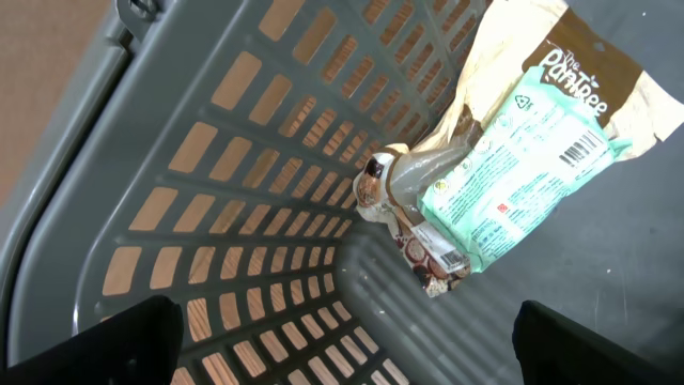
<question>position of the teal packet wrt camera, x forward, y right, z down, units centimetres?</question>
<answer>(22.4, 13.1, -2.9)</answer>
<question>pos of the barcode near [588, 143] relative to cam, x forward, y right, z down, in centimetres</question>
<answer>(21.5, 15.3, -3.1)</answer>
